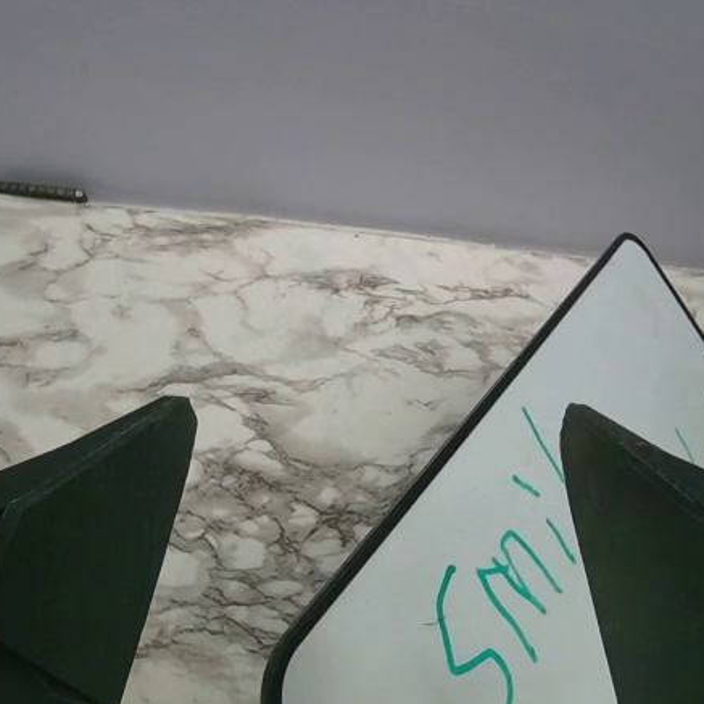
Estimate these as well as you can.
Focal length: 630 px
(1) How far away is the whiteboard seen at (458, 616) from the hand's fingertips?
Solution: 136 mm
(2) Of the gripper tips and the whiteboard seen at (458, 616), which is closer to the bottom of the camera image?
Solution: the whiteboard seen at (458, 616)
